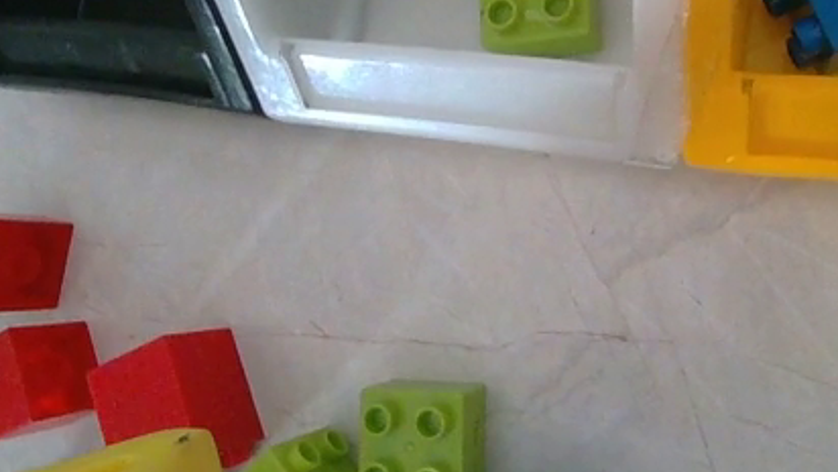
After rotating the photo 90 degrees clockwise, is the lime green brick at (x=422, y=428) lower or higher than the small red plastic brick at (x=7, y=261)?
lower

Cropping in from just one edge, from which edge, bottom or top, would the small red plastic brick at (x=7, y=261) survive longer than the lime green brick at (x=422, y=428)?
bottom

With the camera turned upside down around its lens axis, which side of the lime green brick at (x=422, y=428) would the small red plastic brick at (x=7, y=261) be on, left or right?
right

